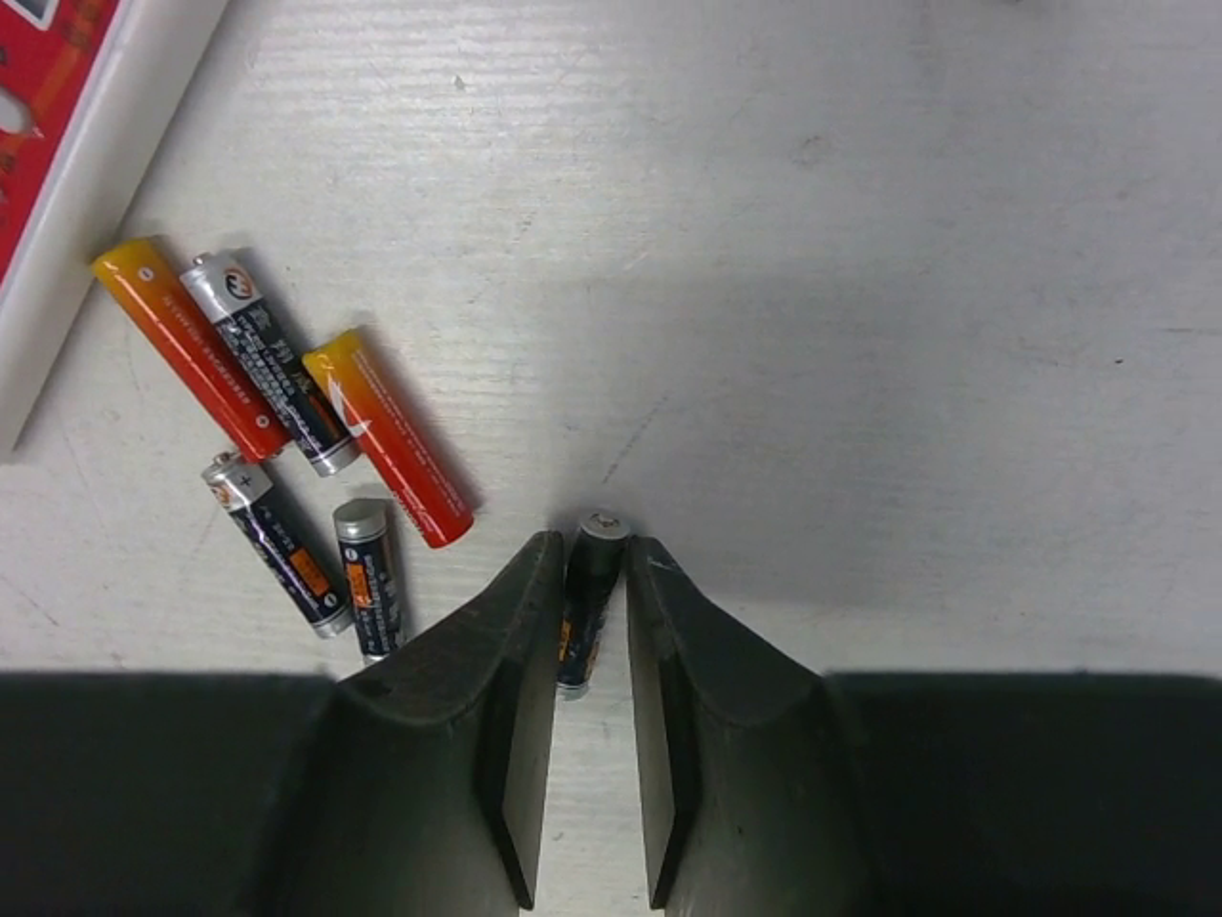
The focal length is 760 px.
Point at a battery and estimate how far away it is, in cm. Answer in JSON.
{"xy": [218, 281], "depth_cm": 12.5}
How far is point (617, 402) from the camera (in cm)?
13.7
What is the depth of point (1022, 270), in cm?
12.0
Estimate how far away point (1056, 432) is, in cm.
13.1
